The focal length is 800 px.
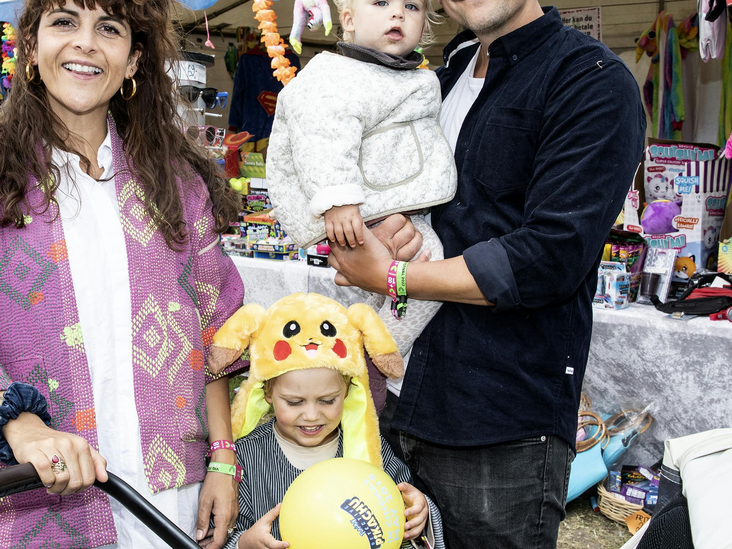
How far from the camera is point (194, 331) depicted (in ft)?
5.26

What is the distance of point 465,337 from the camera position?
1.73 meters

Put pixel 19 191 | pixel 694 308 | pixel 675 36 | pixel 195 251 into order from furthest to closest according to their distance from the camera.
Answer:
pixel 675 36, pixel 694 308, pixel 195 251, pixel 19 191

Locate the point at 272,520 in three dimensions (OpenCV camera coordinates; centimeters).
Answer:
(-20, 52, 167)

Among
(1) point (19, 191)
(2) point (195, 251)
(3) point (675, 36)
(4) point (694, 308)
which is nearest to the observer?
(1) point (19, 191)

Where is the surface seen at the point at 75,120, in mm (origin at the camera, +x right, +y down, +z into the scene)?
(-563, -299, 1501)

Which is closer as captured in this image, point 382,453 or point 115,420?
point 115,420

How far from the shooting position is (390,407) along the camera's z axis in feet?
6.45

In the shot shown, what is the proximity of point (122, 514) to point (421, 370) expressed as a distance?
71 cm

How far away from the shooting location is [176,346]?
1528 millimetres

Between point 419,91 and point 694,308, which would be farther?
point 694,308

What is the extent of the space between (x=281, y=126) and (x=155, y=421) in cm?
90

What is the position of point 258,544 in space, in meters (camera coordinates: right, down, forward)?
(-0.22, 0.56, 1.63)

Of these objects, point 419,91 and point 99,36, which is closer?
point 99,36

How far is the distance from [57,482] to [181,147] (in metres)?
0.78

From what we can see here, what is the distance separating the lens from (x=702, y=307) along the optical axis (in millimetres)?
3700

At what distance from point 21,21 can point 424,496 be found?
1.27 meters

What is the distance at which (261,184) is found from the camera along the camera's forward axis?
17.0 feet

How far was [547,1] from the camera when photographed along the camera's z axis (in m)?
5.98

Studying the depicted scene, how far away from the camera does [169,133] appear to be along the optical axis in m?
1.66

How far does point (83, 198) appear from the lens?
4.78 feet

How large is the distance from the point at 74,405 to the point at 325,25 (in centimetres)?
288

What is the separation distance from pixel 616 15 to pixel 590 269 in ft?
16.1
